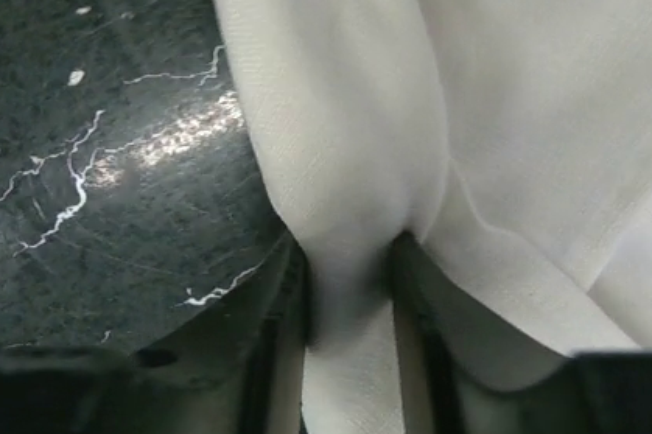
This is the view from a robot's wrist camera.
Along the tool axis, the cloth at column 567, row 69 sits beyond the tool tip by 2 cm.
Relative to the end effector, the cloth at column 567, row 69 falls on the right.
